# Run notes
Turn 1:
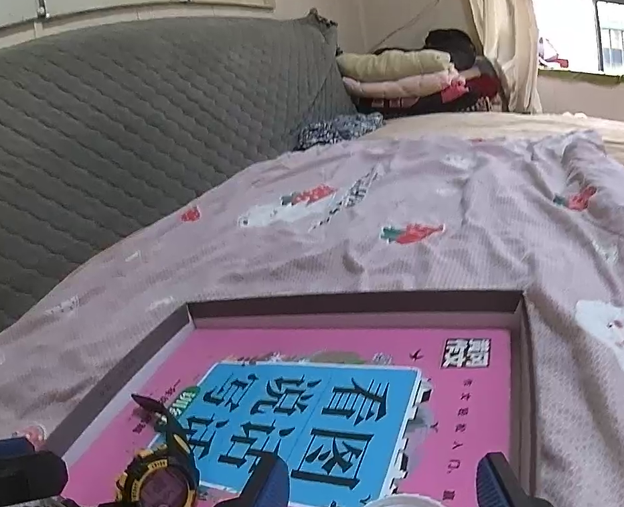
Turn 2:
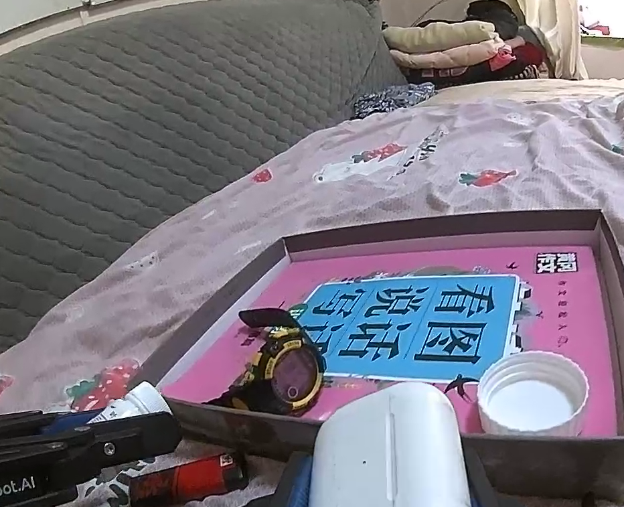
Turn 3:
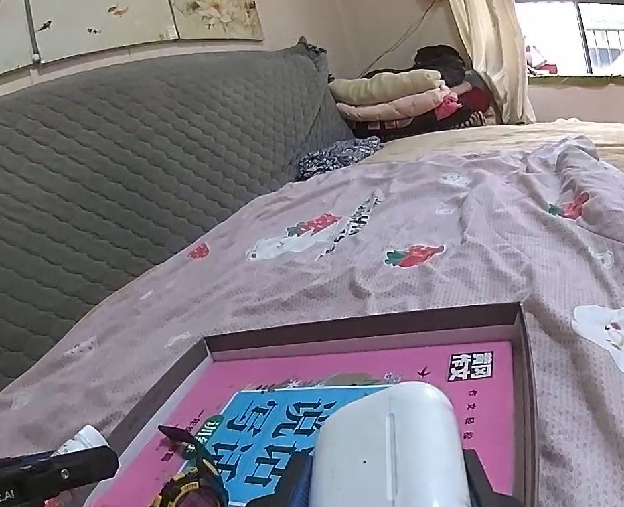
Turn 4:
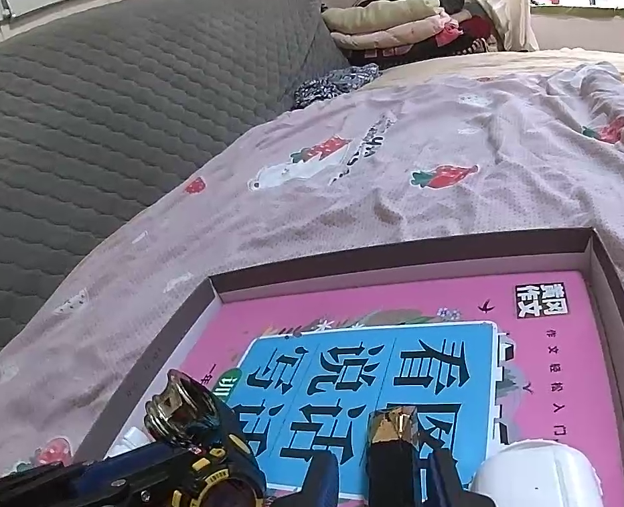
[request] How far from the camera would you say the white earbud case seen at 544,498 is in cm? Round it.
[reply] About 9 centimeters.
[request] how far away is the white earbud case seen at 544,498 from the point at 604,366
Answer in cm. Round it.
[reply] About 10 centimeters.
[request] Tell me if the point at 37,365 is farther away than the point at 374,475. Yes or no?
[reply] Yes.
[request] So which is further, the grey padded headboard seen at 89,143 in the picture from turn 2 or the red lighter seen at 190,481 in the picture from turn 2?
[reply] The grey padded headboard.
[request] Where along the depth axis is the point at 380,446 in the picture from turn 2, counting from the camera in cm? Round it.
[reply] About 9 centimeters.
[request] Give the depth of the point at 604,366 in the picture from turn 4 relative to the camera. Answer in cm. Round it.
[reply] About 16 centimeters.
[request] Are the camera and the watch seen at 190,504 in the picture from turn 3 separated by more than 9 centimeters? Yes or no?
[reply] Yes.
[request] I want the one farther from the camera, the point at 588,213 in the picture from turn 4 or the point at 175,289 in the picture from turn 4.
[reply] The point at 175,289 in the picture from turn 4.
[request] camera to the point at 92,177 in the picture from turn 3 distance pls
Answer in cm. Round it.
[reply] About 85 centimeters.
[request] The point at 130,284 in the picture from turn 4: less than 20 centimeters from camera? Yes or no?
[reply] No.
